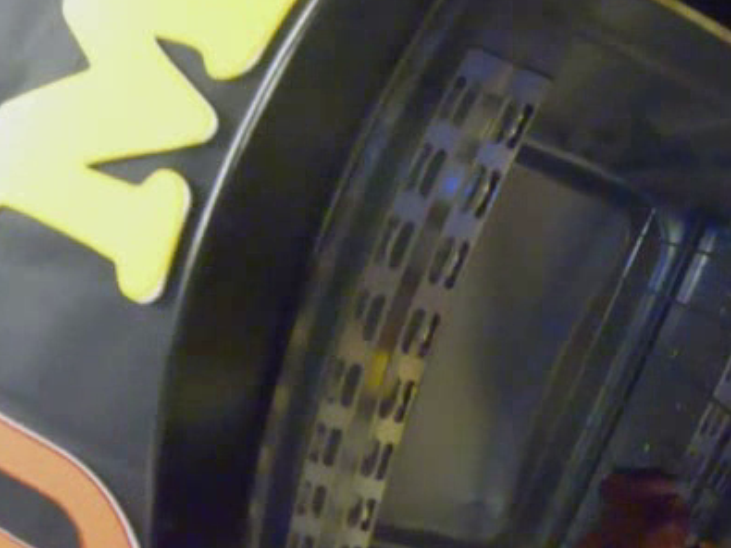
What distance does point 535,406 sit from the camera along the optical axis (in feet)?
0.98

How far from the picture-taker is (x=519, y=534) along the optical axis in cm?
28.7

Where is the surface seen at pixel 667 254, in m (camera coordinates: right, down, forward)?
(0.141, -0.012, 0.255)

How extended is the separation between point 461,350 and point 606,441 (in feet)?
0.29

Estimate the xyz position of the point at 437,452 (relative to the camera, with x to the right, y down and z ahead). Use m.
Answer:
(0.034, 0.108, 0.306)

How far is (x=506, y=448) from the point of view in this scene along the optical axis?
0.30m

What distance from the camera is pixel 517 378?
29.8 centimetres

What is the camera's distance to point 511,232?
284 millimetres

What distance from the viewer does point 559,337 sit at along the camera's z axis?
0.29 metres

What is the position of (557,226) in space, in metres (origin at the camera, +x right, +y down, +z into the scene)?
(0.094, -0.027, 0.283)

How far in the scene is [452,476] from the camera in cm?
30.8

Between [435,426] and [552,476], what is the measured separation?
0.07 m

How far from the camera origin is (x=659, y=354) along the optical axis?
0.23m

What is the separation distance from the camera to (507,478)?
302 mm
